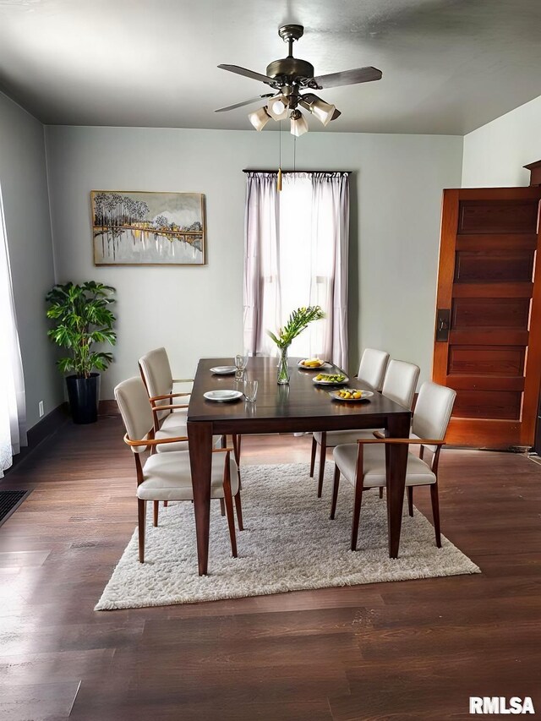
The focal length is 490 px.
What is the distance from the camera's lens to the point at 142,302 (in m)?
5.08

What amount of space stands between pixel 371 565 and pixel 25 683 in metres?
1.56

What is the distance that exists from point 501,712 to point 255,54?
11.8 feet

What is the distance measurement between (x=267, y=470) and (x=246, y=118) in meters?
3.14

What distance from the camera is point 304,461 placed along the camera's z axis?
396 centimetres

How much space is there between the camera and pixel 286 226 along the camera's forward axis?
4996mm

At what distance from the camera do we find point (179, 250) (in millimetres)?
5012

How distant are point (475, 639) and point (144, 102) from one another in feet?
14.1

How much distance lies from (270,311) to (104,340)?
1723 mm

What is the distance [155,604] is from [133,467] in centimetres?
172

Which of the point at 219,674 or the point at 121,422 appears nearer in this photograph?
the point at 219,674

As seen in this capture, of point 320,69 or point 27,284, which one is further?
point 27,284

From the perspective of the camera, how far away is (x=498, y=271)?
407cm

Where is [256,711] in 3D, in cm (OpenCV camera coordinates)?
(-5, 118, 164)

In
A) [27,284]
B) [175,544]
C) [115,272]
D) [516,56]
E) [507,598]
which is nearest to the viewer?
[507,598]

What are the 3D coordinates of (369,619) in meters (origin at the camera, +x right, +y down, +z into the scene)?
(0.42, 1.11, 2.09)

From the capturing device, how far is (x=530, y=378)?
13.5 ft

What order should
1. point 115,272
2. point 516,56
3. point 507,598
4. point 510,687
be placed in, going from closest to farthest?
1. point 510,687
2. point 507,598
3. point 516,56
4. point 115,272

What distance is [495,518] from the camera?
2980 mm

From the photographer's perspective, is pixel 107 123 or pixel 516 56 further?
pixel 107 123

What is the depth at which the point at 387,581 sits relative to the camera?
2.34 meters

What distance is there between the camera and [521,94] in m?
3.88

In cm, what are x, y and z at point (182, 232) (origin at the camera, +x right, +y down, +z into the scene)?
(-90, -131, 498)
